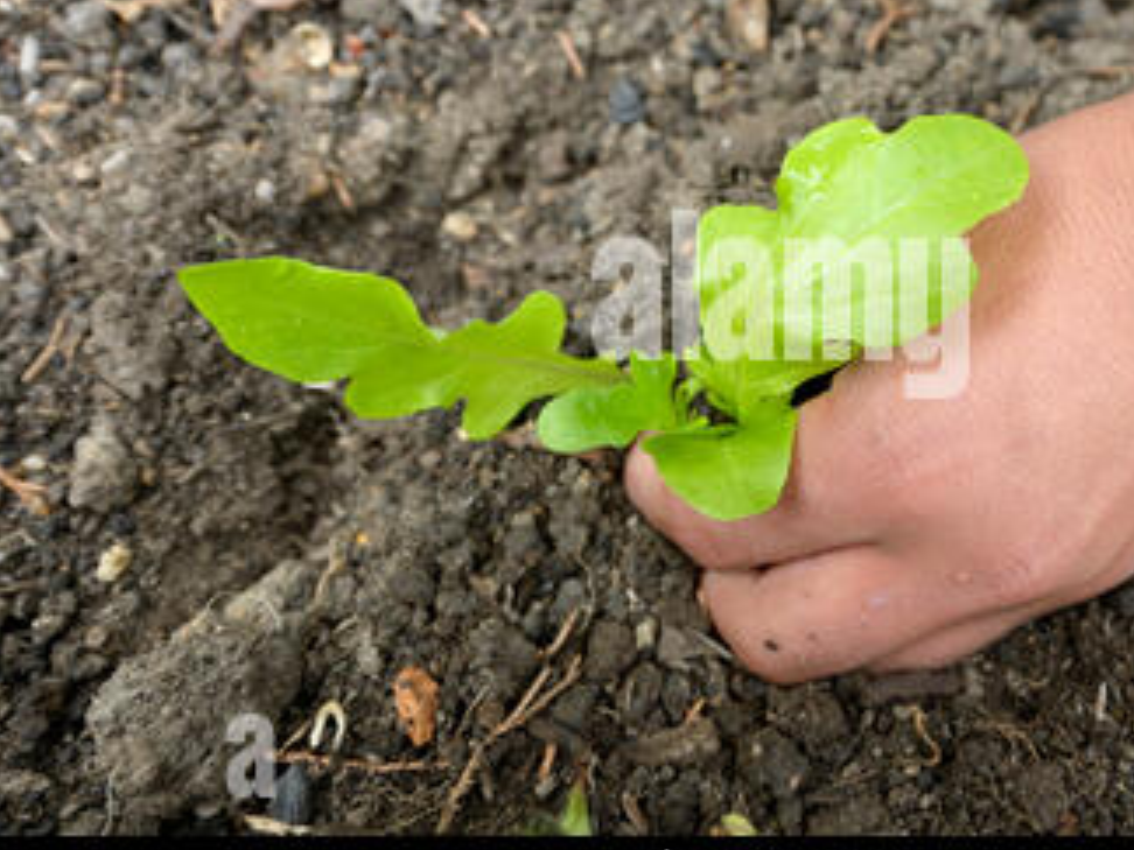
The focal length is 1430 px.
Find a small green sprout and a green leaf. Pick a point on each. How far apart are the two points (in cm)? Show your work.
Small green sprout: at (747, 313), depth ≈ 20.0 cm
Green leaf: at (390, 341), depth ≈ 19.0 cm
Gap across the image ≈ 4.7 cm
Depth gap = 20.0 - 19.0 = 1.0 cm
Straight-line distance = √(gap across the image² + depth gap²) = √(4.7² + 1.0²) = 4.8 cm
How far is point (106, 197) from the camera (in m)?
0.244
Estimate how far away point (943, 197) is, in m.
0.190
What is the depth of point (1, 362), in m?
0.231
